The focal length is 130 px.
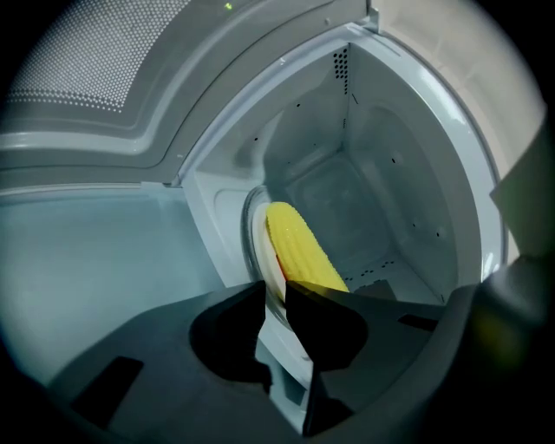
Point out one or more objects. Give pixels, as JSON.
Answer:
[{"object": "smooth white plate", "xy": [257, 236]}]

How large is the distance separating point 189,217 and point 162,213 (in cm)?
2.9

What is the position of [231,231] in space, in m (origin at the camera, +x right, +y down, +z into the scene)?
(-0.045, 0.011, 0.125)

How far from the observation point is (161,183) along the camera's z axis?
10.8 cm

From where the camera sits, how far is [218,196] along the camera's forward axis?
124 mm

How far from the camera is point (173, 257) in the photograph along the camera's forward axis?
9.8 cm

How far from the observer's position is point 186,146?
0.295ft

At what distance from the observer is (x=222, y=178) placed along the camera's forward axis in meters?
0.141

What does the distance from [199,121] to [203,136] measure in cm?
1.4

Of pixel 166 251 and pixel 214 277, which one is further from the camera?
pixel 214 277

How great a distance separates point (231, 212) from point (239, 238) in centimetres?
2.9

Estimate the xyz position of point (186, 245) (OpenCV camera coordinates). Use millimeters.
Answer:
(-89, 25, 113)

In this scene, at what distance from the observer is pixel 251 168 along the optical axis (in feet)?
0.576

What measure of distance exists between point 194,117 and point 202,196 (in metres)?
0.066

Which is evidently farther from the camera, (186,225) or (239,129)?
(186,225)

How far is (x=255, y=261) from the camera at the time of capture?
118 mm

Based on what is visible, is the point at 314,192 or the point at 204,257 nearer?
the point at 204,257

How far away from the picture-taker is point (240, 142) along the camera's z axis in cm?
11.8
